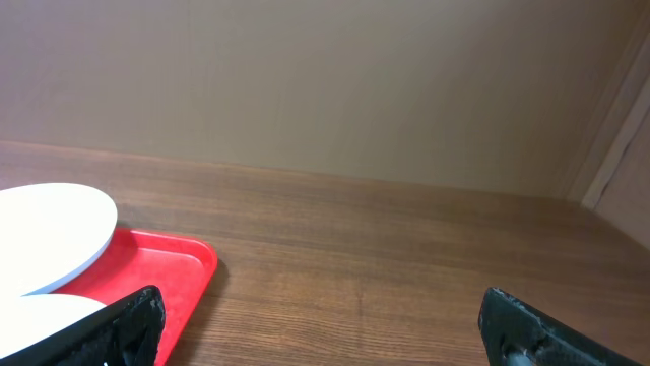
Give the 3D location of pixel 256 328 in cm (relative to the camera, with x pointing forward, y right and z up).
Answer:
(29.9, -6.0, -13.4)

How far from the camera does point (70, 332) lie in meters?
0.065

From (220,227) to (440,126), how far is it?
1.342 feet

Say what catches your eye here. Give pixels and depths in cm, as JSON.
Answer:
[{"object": "tray", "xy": [179, 266], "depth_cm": 35.7}]

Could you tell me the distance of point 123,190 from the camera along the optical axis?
1.615 feet

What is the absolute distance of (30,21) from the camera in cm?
52.4

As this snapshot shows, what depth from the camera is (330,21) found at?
0.517 metres

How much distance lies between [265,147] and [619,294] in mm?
551

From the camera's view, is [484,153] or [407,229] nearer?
[407,229]

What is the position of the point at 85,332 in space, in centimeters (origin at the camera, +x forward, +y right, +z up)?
(6.5, -4.7, -3.0)

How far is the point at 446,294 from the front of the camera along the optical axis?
1.208ft

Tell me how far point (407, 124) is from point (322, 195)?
0.200 meters

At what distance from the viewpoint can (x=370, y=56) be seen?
539mm

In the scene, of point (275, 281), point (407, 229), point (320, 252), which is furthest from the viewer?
point (407, 229)

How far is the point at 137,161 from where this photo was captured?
58.9 centimetres

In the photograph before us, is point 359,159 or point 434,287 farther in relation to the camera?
point 359,159

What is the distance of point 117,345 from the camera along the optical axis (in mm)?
74

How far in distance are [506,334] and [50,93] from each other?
74.4 cm
